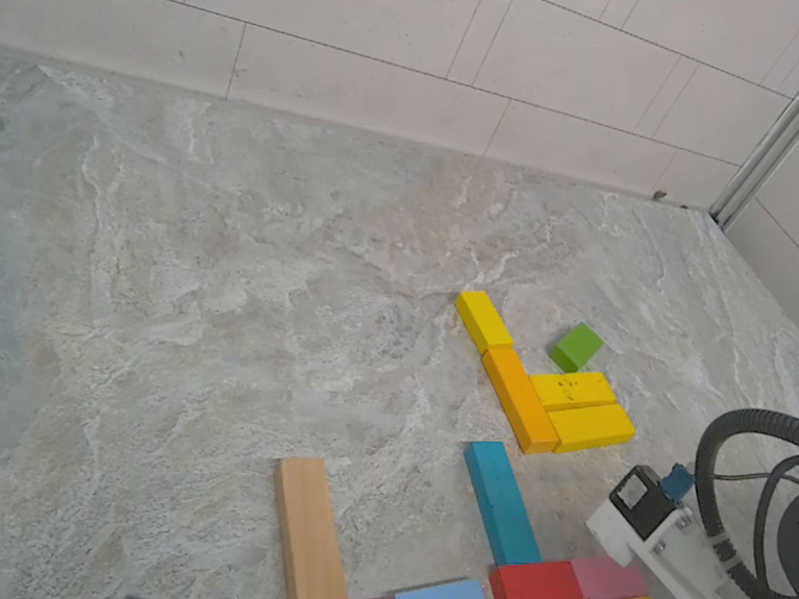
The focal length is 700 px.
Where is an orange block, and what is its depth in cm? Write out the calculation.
Position in the image: (525, 410)
Endpoints: (498, 347), (544, 451)
Span in pixels = sqrt((544 - 498)^2 + (451 - 347)^2) = 114 px
Physical span: about 8.8 cm
Depth = focal length * physical span / span in pixels = 700 * 8.8 / 114 = 54.0 cm
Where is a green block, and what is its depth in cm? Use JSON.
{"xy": [581, 345], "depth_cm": 66.0}
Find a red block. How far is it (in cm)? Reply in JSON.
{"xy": [532, 589], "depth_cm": 45.0}
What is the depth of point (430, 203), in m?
0.73
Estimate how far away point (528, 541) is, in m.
0.48
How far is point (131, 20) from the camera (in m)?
0.65
